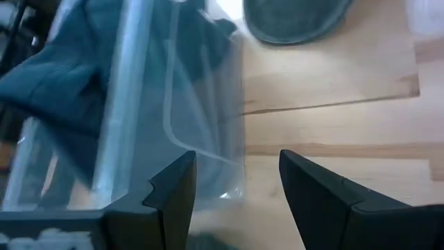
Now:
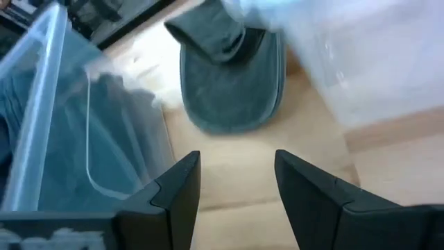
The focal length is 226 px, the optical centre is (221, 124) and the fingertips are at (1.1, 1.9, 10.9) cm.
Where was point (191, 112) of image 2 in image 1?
[249, 23]
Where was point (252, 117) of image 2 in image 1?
[313, 26]
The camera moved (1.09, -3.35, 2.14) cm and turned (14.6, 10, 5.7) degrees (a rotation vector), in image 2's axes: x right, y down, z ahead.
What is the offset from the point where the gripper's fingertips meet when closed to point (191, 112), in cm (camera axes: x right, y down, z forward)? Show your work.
In image 1: (249, 23)
Lens distortion: small
Corrected for the turn = (249, 23) rotated by (-14.6, -10, -5.7) degrees = (202, 86)
Shift in y = 86 - 112 = -26 px
Pixels from centre = 86 - 124 = -38 px
Depth = (focal length * move down - pixels from centre * move ahead) / shift = (226 * (-3.35) - (-38) * 2.14) / (-26) = (-757.1 - (-81.32)) / (-26) = -675.78 / (-26) = 26.0 cm
Right of the camera = (x - centre x) * depth / focal length = (191 - 221) * 26.0 / 226 = -3.5 cm
Down from the camera = (y - centre y) * depth / focal length = (112 - 124) * 26.0 / 226 = -1.4 cm
From the fingertips = (right, down, depth) - fingertips = (-3.5, -1.4, 26.0) - (1.1, 1.9, 10.9) = (-4.6, -3.3, 15.1) cm
Between the fingers? no
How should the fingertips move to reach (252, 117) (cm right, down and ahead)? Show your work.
In image 1: (313, 26)
Lens distortion: small
Corrected for the turn = (313, 26) rotated by (-14.6, -10, -5.7) degrees = (259, 86)
Shift in y = 86 - 117 = -31 px
Pixels from centre = 86 - 124 = -38 px
Depth = (focal length * move down - pixels from centre * move ahead) / shift = (226 * (-3.35) - (-38) * 2.14) / (-31) = (-757.1 - (-81.32)) / (-31) = -675.78 / (-31) = 21.8 cm
Right of the camera = (x - centre x) * depth / focal length = (252 - 221) * 21.8 / 226 = 3.0 cm
Down from the camera = (y - centre y) * depth / focal length = (117 - 124) * 21.8 / 226 = -0.7 cm
From the fingertips = (right, down, depth) - fingertips = (3.0, -0.7, 21.8) - (1.1, 1.9, 10.9) = (1.9, -2.6, 10.9) cm
Between the fingers? no
